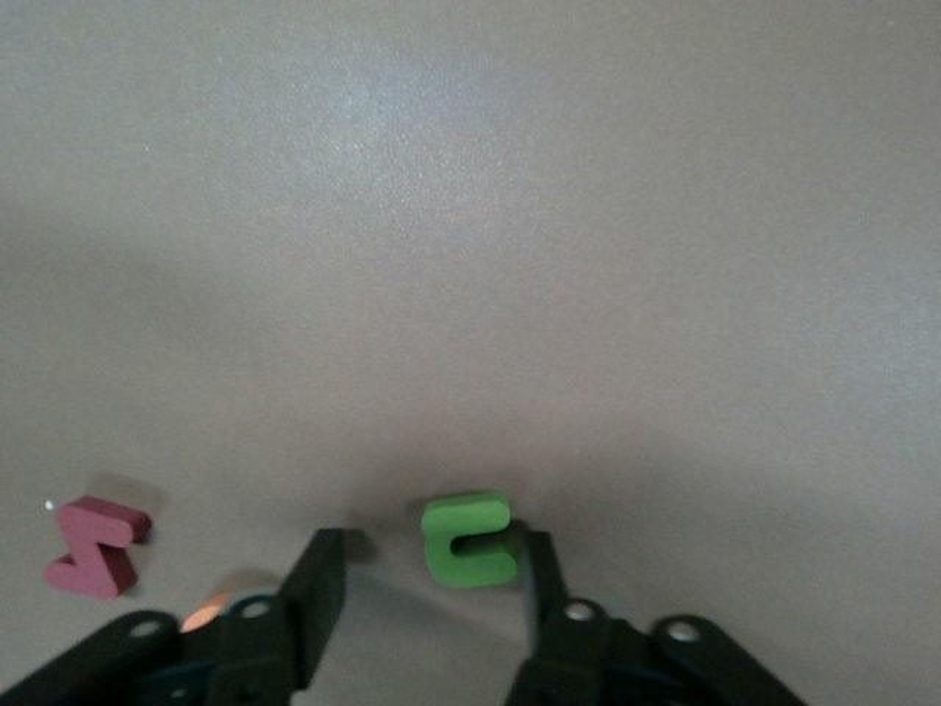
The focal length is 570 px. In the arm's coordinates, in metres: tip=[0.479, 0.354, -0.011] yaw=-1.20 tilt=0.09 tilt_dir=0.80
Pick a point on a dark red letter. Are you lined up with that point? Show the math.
Dark red letter: pixel (96, 547)
Going straight down, the gripper lands at: (436, 562)
Offset right in the image ≈ -0.092 m
Offset up in the image ≈ 0.008 m
Image right, in the arm's axes = (cos(yaw), sin(yaw)) = (cos(-1.20), sin(-1.20)) = (0.362, -0.932)
Image up, in the arm's axes = (-sin(yaw), cos(yaw)) = (0.932, 0.362)
Move = offset right × image right + offset up × image up = -0.092 × (0.362, -0.932) + 0.008 × (0.932, 0.362) = (-0.026, 0.089) m
Target = tip + move = (0.479, 0.354) + (-0.026, 0.089) = (0.453, 0.443) m
Length of the move = √((-0.026)² + 0.089²) = 0.093 m
Lined up (within 0.02 m)? 0.093 ≥ 0.02, so no
